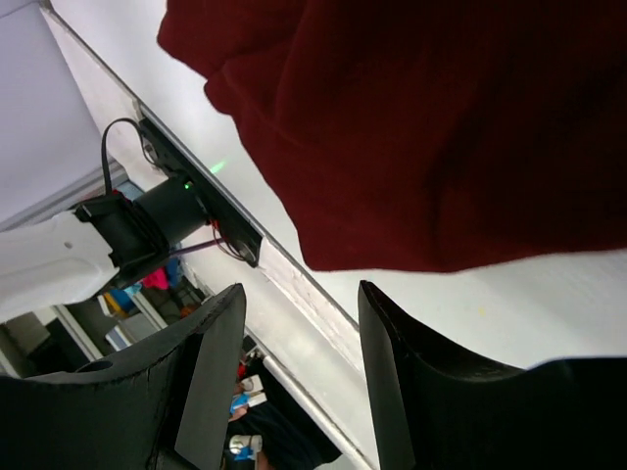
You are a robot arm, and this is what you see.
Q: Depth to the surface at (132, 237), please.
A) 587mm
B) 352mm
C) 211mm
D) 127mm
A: B
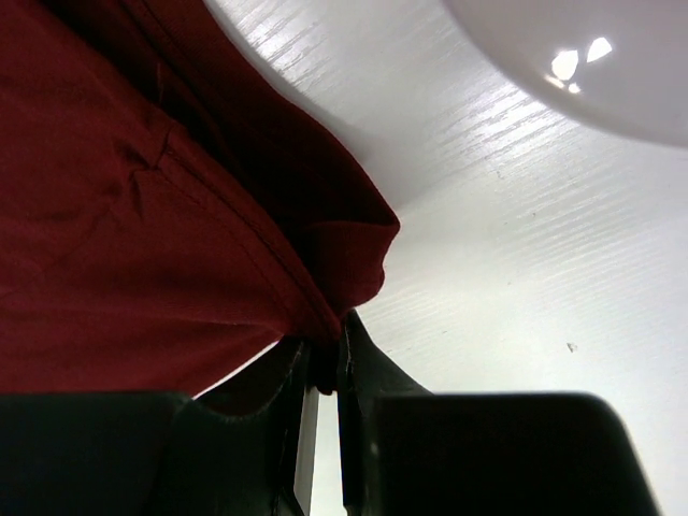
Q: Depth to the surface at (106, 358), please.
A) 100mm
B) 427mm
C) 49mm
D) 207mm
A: D
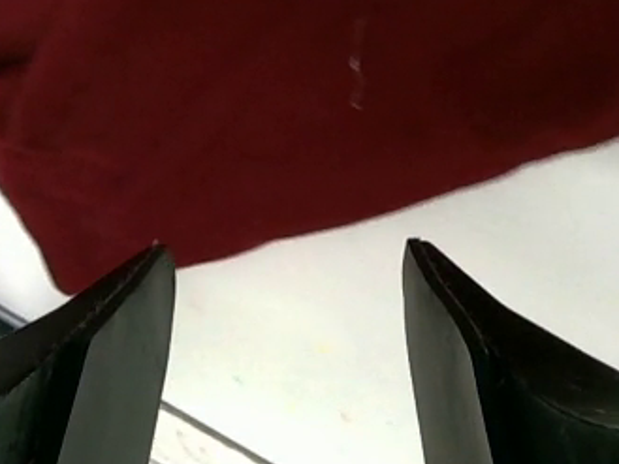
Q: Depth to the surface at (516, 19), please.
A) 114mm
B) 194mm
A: B
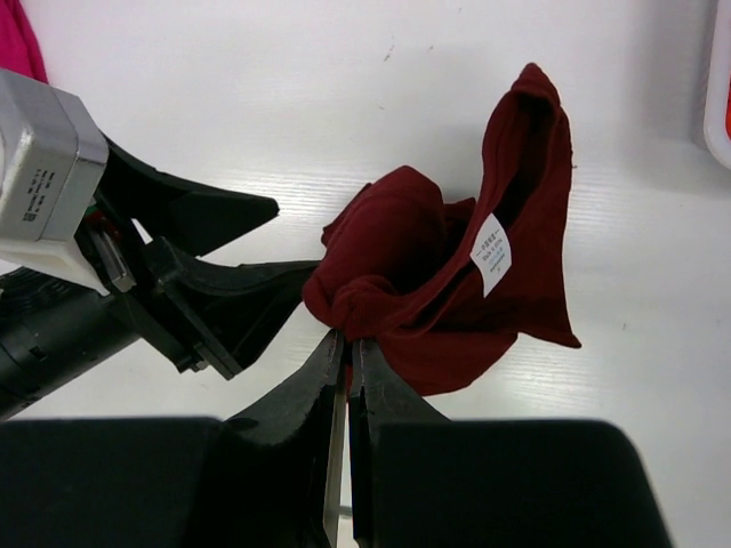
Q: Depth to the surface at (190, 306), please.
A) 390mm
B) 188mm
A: B
